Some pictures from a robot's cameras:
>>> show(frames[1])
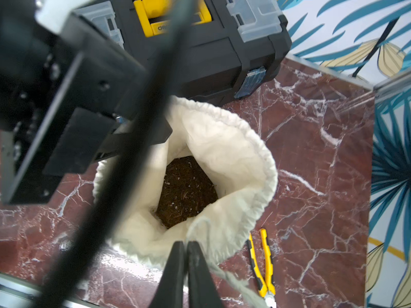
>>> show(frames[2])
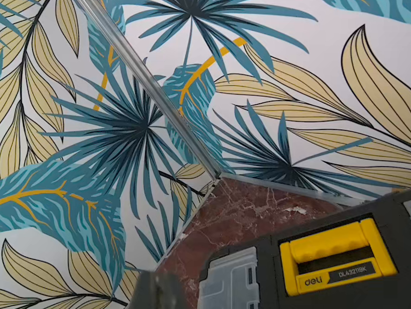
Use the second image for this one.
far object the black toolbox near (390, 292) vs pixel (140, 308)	black toolbox near (390, 292)
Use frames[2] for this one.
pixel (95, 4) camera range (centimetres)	75
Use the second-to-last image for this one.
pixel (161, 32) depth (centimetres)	28
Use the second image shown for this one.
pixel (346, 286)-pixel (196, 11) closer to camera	pixel (346, 286)
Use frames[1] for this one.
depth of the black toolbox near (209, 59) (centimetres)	29
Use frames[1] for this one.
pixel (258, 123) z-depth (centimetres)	49
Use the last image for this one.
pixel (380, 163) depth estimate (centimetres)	61
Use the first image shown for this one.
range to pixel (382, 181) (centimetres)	56
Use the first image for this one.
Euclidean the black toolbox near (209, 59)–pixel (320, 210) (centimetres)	44
